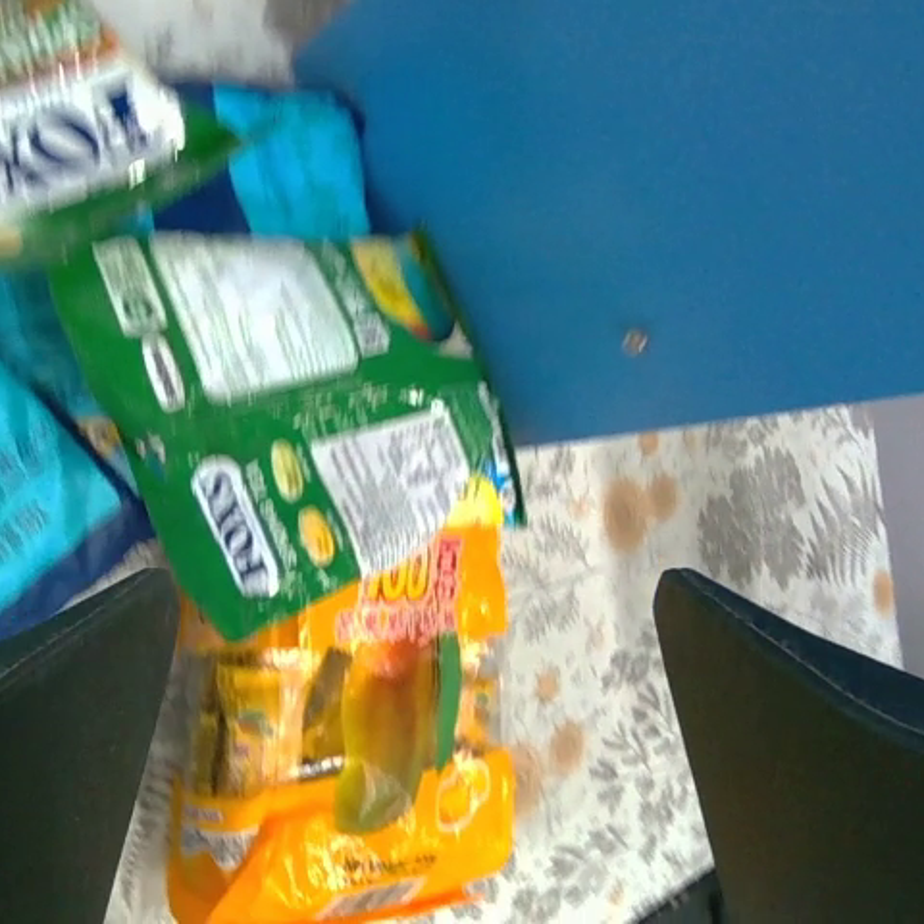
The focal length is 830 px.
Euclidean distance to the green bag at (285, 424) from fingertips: 0.136 m
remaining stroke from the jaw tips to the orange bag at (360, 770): 0.025 m
